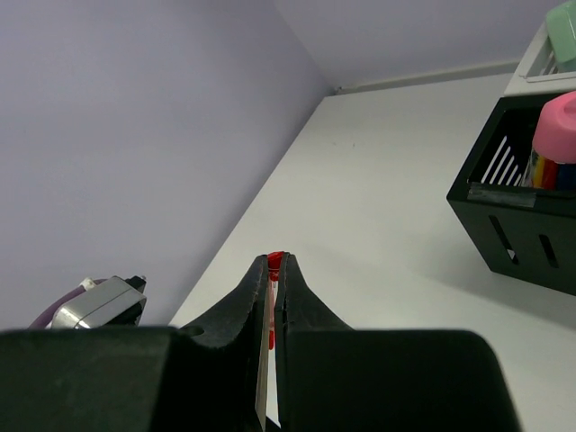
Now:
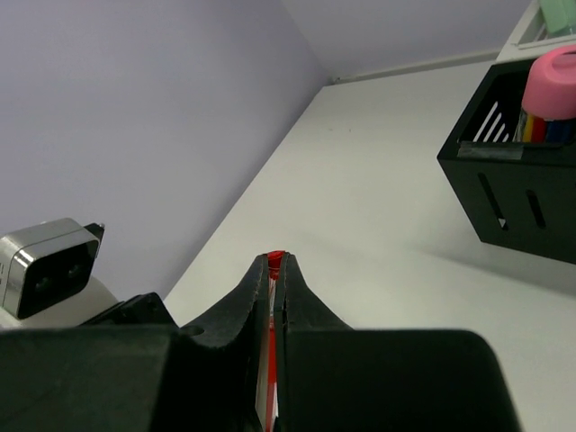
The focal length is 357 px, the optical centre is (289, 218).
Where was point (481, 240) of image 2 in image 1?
[491, 270]
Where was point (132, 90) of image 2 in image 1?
[134, 111]
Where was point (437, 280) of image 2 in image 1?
[447, 310]
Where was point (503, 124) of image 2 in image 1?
[512, 157]
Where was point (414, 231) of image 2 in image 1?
[422, 257]
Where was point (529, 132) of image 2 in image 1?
[540, 172]
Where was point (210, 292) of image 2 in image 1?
hidden
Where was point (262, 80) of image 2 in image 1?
[263, 93]
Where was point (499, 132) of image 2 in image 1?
[508, 165]
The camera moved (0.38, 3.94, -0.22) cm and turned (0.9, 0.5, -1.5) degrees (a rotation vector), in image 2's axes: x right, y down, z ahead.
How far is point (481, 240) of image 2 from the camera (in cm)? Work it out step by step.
Match in image 1: (491, 270)
Lens distortion: small
Corrected for the turn = (491, 270) rotated by (-0.9, -0.5, 1.5) degrees = (486, 281)
Parallax in y = 281 - 240 = 41 px
Pixels from centre = 281 - 218 = 63 px
Depth = (focal length * move down - pixels from centre * move ahead) / parallax = (357 * 3.94 - 63 * (-0.22)) / 41 = (1406.58 - (-13.86)) / 41 = 1420.44 / 41 = 34.6 cm
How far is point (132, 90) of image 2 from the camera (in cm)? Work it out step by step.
Match in image 1: (134, 111)
Lens distortion: small
Corrected for the turn = (134, 111) rotated by (-0.9, -0.5, 1.5) degrees = (134, 113)
Parallax in y = 113 - 90 = 23 px
Pixels from centre = 113 - 218 = -105 px
Depth = (focal length * move down - pixels from centre * move ahead) / parallax = (357 * 3.94 - (-105) * (-0.22)) / 23 = (1406.58 - 23.1) / 23 = 1383.48 / 23 = 60.2 cm
